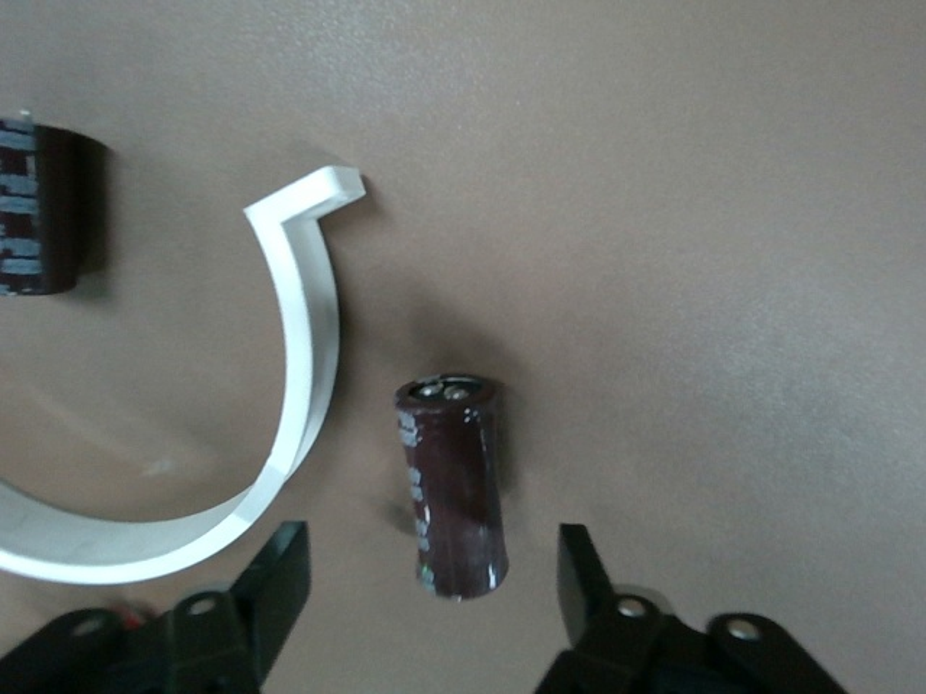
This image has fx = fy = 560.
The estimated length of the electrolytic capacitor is 6 cm.
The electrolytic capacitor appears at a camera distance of 15 cm.
